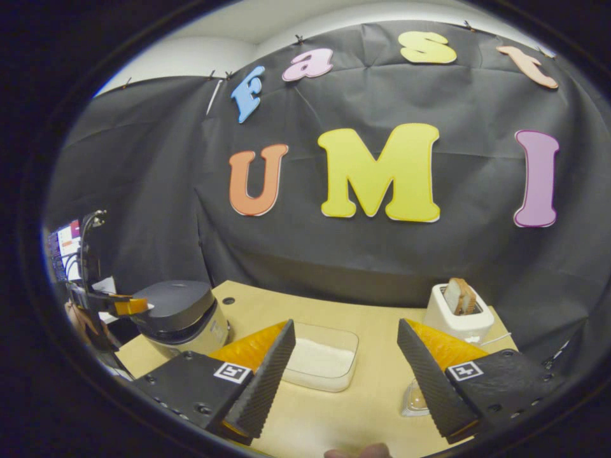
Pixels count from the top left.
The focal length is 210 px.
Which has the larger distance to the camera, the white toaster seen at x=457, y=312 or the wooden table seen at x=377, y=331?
the wooden table
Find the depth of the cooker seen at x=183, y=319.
about 34.8 centimeters
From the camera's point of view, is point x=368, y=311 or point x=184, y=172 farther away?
point x=184, y=172
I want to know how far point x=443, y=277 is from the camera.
about 48.8 centimeters
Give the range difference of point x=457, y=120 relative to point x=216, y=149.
about -57.1 centimeters
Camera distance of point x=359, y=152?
about 55.4 centimeters
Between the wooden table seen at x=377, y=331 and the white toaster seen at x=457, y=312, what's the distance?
about 24.8 centimeters
